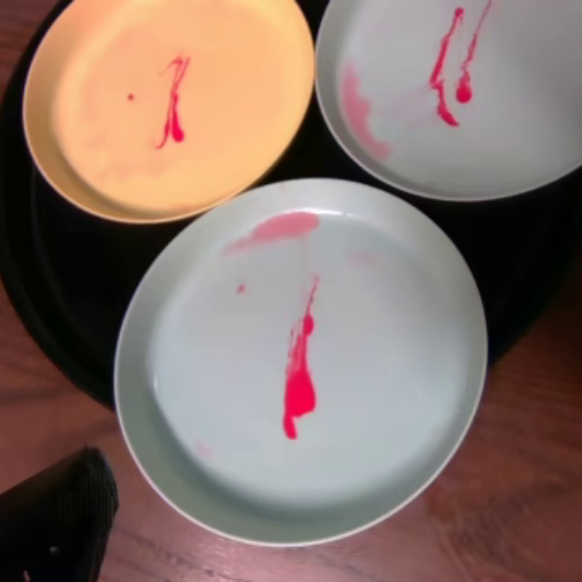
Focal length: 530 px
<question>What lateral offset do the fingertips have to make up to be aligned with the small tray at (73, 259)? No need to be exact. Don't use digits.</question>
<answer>seventeen centimetres to the left</answer>
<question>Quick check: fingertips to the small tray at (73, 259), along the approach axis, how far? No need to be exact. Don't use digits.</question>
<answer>twenty-two centimetres</answer>
